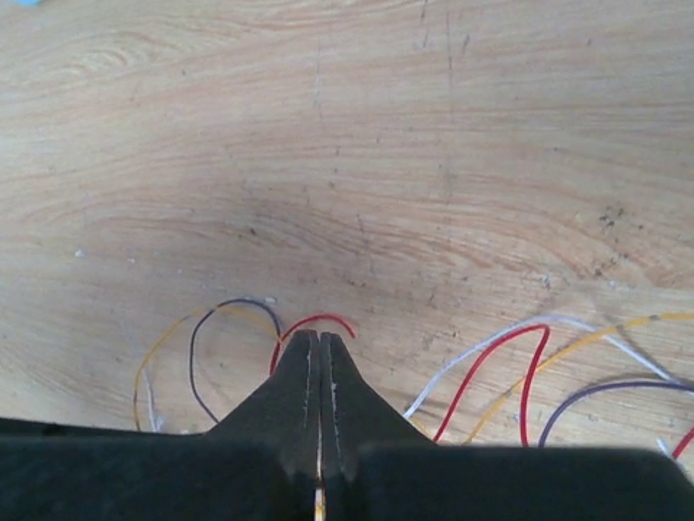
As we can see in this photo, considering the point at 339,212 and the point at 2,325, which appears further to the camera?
the point at 2,325

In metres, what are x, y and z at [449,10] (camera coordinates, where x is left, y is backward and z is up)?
(-0.047, -0.266, 0.115)

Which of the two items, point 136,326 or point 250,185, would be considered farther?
point 136,326

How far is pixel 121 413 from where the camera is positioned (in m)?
0.39

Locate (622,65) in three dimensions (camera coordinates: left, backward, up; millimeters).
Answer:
(-107, -223, 76)

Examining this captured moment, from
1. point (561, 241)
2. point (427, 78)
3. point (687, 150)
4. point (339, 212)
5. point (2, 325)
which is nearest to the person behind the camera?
point (687, 150)

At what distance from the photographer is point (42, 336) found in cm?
45.7

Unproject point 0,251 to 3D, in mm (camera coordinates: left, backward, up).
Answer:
(315, -506, 8)

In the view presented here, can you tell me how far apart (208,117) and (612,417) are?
0.912 ft

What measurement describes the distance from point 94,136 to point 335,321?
26.0 cm

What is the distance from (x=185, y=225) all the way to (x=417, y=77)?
17.7cm

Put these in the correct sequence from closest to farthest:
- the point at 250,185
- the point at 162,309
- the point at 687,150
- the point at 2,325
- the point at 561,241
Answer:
the point at 687,150 → the point at 561,241 → the point at 250,185 → the point at 162,309 → the point at 2,325

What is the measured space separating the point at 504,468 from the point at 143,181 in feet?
1.29

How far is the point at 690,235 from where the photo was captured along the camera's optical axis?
206 mm

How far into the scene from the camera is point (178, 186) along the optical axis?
368mm

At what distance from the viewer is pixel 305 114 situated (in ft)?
1.02

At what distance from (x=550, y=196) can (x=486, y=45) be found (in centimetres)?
7.5

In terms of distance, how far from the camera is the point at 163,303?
1.217 ft

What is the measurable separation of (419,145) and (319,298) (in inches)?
3.68

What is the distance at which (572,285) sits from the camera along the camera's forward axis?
0.750 ft

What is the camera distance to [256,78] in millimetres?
334

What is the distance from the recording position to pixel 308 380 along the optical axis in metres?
0.10

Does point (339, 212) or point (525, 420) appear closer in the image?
point (525, 420)
